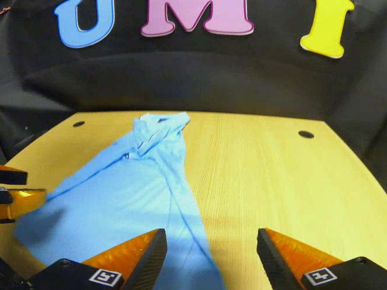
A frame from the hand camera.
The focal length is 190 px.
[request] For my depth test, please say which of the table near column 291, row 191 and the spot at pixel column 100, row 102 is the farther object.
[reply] The spot at pixel column 100, row 102, it's more distant.
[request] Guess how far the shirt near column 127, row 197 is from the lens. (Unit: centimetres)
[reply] Depth: 32.3 centimetres.
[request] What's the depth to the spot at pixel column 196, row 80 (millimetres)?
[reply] About 607 millimetres.
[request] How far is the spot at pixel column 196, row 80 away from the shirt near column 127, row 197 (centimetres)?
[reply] The distance is about 47.6 centimetres.
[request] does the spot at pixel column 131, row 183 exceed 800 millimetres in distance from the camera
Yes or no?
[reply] No.
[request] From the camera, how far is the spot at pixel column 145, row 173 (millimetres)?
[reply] The spot at pixel column 145, row 173 sits about 386 millimetres away.
